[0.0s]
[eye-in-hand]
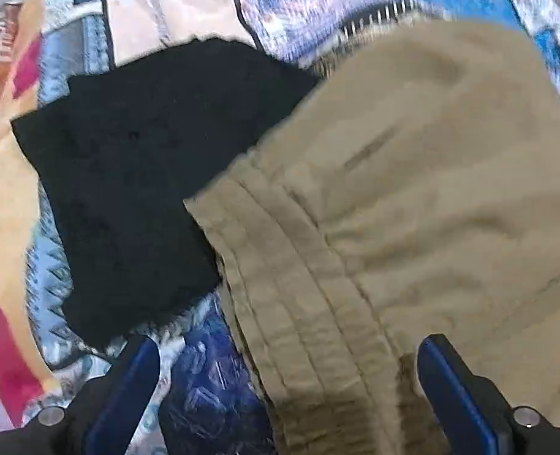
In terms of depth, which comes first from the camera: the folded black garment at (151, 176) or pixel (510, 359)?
pixel (510, 359)

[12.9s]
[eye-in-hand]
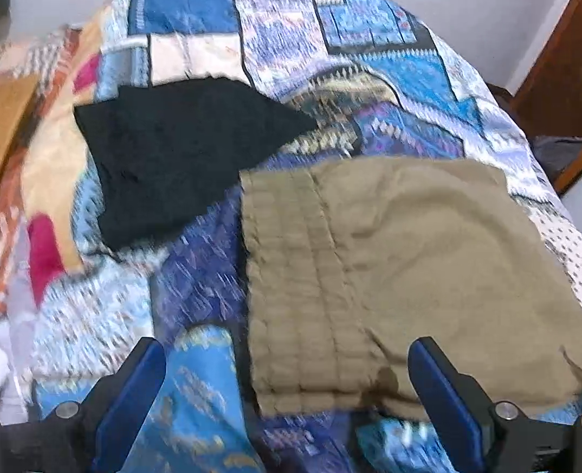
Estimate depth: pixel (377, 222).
21.2 cm

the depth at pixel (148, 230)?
29.5 cm

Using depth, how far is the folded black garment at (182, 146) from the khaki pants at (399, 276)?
29.9 cm

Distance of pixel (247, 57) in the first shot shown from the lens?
34.6 cm

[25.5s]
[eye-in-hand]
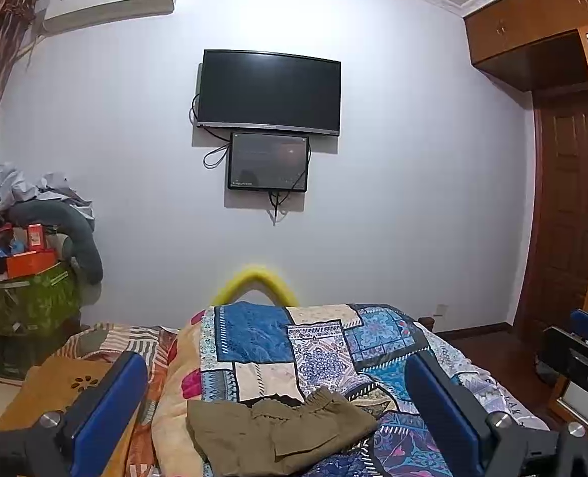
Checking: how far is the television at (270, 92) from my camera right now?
144.2 cm

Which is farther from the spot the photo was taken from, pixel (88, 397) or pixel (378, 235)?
pixel (378, 235)

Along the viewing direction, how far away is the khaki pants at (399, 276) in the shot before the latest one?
17.5 cm

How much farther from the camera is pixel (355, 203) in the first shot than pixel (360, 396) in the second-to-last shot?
5.0 cm

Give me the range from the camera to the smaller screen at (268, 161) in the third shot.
149.9 cm

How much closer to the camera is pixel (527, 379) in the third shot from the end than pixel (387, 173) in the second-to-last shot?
12.2 cm

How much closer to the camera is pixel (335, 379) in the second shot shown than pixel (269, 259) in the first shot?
4.3 cm

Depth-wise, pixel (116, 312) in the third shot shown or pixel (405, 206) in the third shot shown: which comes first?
pixel (116, 312) in the third shot shown

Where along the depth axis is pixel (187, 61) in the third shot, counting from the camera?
140.0 cm

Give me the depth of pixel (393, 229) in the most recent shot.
177.3 cm

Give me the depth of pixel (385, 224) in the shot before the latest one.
21.0 cm

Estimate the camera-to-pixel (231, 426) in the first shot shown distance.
14.7 cm

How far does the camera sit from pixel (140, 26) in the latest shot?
130.2 cm

